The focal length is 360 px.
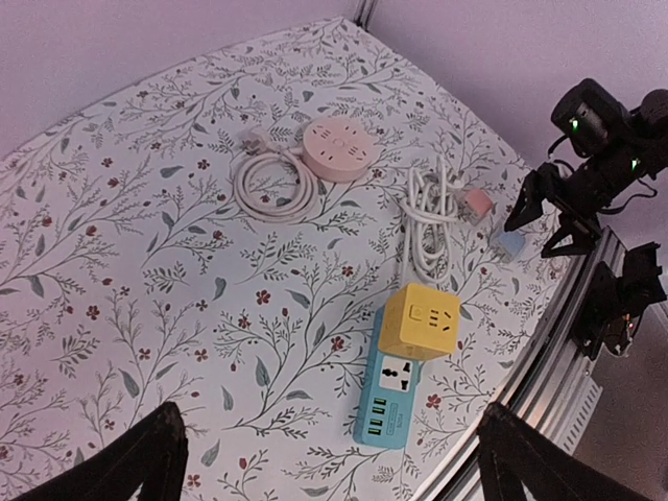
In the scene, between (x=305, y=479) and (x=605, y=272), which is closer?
(x=305, y=479)

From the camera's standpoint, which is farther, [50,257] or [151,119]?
[151,119]

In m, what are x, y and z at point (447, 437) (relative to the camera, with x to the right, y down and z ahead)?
(0.133, 0.221, 0.352)

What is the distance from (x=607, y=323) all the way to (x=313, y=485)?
51.4 cm

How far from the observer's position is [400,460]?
1.088ft

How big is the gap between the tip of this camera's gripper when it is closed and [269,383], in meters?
0.276

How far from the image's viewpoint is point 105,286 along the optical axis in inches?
13.71

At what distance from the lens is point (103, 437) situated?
0.276 m

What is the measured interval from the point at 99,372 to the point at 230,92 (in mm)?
445

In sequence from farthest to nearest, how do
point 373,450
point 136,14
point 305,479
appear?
point 136,14 > point 373,450 > point 305,479

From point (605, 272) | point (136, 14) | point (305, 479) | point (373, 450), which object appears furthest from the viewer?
point (605, 272)

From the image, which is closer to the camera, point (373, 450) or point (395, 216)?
point (373, 450)

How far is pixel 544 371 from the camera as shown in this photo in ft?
1.361

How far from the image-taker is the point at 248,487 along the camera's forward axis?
11.43 inches

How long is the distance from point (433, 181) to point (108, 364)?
1.629 ft

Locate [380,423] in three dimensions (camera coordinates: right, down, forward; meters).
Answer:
(0.049, 0.176, 0.320)

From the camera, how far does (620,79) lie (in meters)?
0.421

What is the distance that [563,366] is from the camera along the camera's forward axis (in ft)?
1.389

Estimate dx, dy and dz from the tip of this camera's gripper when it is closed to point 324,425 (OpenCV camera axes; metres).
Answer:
(-0.007, 0.134, 0.243)

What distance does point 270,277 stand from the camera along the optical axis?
39.9 cm

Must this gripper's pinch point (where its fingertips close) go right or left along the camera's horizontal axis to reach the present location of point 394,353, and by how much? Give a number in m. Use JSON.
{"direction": "right", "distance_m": 0.064}

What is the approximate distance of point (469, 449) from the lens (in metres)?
0.351

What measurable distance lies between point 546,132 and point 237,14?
62.9 cm

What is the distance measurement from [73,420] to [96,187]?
291 mm

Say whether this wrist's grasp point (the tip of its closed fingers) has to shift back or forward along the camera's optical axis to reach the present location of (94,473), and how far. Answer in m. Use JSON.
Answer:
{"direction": "back", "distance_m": 0.040}

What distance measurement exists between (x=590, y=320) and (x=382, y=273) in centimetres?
36.6

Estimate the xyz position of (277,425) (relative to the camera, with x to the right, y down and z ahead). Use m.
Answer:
(-0.054, 0.182, 0.326)
